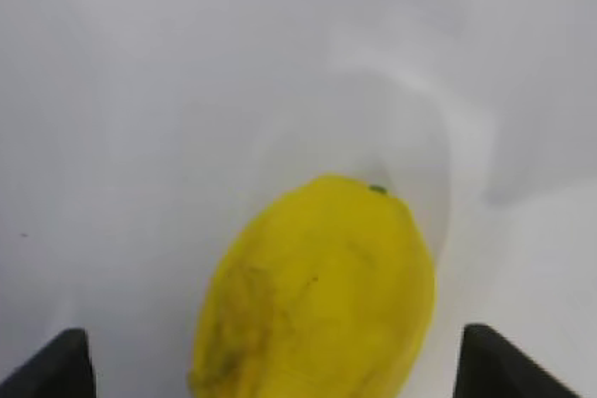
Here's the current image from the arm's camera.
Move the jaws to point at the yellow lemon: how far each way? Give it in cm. right: 0.9; up: 0.2
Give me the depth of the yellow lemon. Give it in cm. 13.6
